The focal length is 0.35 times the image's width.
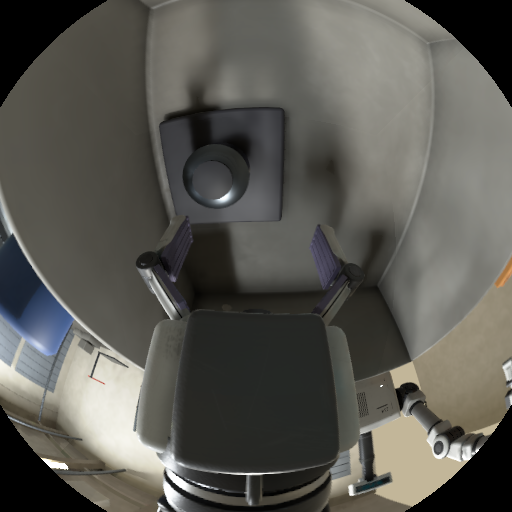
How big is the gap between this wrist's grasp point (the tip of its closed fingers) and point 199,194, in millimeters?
56

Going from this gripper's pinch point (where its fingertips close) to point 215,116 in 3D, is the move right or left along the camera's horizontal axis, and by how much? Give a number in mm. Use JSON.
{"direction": "left", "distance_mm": 36}

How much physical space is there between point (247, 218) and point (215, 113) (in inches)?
4.80

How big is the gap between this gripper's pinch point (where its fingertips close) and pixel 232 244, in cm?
11.3

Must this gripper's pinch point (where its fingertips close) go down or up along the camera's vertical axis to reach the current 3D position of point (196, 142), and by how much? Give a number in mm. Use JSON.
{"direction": "up", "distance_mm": 94}

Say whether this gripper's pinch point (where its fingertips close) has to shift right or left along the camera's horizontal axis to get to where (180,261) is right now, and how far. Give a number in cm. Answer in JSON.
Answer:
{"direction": "left", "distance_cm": 5.0}

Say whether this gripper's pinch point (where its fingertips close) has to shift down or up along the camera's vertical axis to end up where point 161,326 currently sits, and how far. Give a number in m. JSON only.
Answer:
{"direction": "down", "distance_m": 0.043}

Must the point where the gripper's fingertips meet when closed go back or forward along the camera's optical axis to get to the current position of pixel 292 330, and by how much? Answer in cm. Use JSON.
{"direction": "back", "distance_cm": 10.1}

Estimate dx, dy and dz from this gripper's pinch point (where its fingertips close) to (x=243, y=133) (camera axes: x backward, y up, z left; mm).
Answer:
(-8, 98, 9)

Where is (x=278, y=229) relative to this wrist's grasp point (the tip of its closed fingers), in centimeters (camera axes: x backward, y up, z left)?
(-9.4, 1.5, -3.2)

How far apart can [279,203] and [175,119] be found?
14.6 centimetres

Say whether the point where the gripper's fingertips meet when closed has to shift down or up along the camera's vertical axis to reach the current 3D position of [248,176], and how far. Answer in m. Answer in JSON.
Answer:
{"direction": "up", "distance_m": 0.048}

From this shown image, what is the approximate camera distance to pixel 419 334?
0.562 feet

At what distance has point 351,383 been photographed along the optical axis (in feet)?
0.137

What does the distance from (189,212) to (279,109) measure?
150mm

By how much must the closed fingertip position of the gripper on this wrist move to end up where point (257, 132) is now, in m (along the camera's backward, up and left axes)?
(-0.007, 0.099, -0.004)

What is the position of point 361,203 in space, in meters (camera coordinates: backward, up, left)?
(-0.200, 0.069, -0.139)

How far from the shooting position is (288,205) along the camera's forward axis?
0.679ft

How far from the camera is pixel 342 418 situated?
3.3 centimetres

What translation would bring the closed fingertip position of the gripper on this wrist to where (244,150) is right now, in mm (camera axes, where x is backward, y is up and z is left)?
(-19, 85, 9)
